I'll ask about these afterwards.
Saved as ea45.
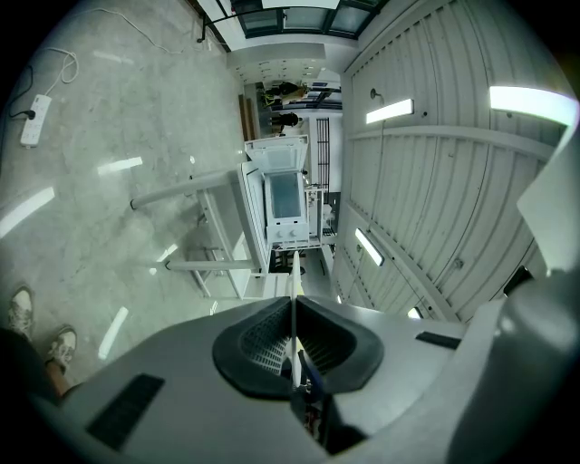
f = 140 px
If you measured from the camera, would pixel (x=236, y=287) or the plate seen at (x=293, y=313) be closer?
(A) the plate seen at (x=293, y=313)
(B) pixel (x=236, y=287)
(A) the plate seen at (x=293, y=313)
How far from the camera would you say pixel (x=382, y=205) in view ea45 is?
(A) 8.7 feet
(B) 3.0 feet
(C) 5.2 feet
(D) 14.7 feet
(A) 8.7 feet
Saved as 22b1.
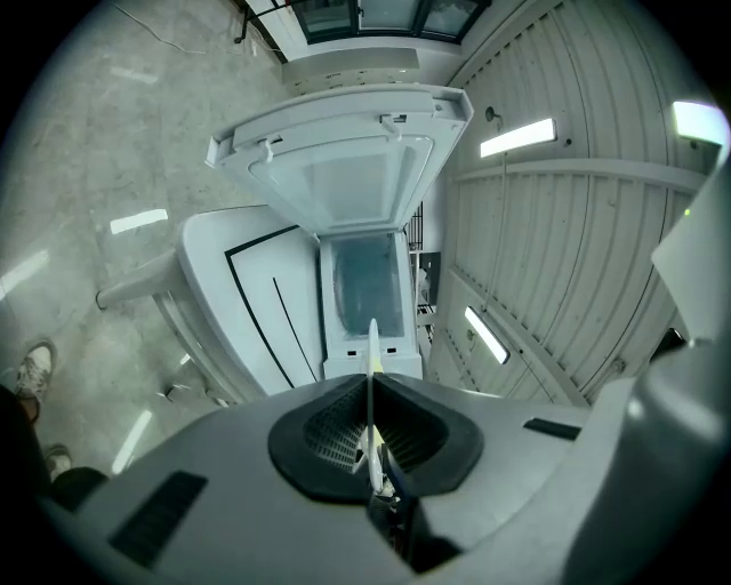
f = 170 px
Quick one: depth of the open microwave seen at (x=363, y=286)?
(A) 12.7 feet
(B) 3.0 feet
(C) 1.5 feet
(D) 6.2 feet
(C) 1.5 feet
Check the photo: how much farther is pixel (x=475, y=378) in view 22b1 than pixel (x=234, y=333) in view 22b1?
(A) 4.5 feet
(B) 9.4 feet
(B) 9.4 feet
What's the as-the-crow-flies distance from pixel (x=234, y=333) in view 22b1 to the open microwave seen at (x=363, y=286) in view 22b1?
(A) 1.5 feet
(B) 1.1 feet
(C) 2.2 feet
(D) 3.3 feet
(B) 1.1 feet
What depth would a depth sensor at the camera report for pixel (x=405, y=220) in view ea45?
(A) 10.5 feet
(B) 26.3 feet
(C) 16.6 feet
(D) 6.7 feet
(D) 6.7 feet
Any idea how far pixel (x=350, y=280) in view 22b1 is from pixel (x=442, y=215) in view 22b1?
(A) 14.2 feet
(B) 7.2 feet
(A) 14.2 feet
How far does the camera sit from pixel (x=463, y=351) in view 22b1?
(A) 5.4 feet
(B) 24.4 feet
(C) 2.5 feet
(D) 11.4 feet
(D) 11.4 feet
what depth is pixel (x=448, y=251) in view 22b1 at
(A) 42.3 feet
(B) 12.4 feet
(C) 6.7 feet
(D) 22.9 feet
(B) 12.4 feet
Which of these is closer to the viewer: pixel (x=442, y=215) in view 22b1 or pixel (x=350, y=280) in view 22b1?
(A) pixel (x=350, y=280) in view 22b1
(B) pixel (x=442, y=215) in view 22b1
(A) pixel (x=350, y=280) in view 22b1
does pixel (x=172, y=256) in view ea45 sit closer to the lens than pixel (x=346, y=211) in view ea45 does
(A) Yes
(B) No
(A) Yes
